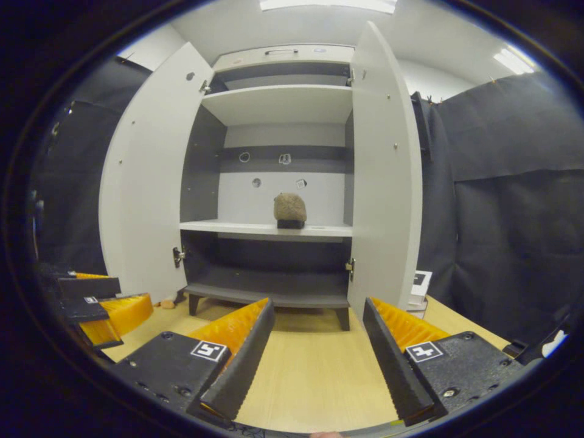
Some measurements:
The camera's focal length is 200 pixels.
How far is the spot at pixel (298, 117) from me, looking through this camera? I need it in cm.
63.5 cm
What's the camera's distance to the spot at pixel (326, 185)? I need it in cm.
70.0 cm
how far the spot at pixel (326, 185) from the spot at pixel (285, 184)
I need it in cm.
15.3 cm
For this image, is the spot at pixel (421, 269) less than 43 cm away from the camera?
no
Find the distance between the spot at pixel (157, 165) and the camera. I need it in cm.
36.3 cm
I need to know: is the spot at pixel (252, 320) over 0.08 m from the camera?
yes
